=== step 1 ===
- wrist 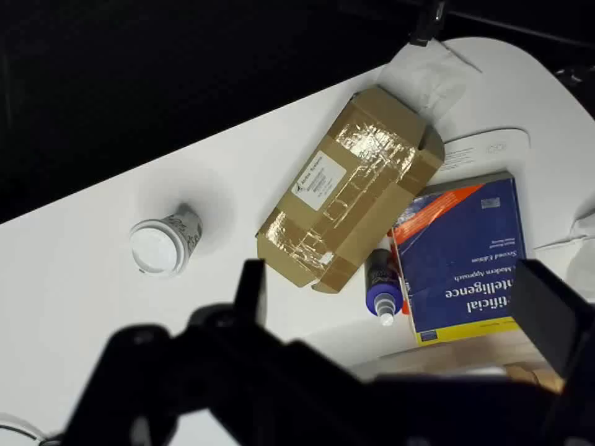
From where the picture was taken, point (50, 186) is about 1578 mm away.
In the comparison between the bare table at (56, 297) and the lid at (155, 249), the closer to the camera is the lid.
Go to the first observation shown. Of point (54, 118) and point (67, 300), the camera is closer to point (67, 300).
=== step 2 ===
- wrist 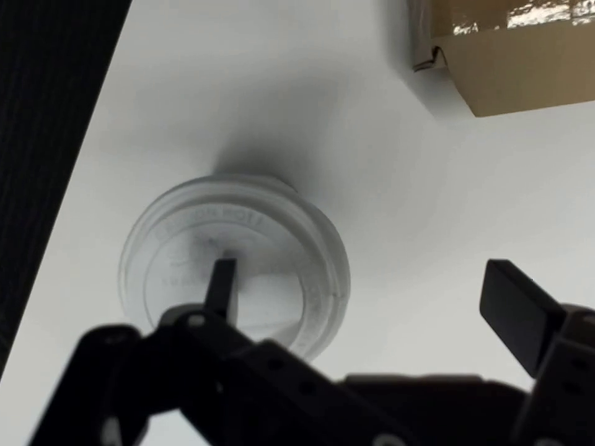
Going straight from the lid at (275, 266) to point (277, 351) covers 72 mm.
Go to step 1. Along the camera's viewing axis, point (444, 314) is 723 mm out.
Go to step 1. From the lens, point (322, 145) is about 661 mm away.
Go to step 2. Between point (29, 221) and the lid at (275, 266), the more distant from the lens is point (29, 221).
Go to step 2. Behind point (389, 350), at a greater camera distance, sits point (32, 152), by 693 mm.
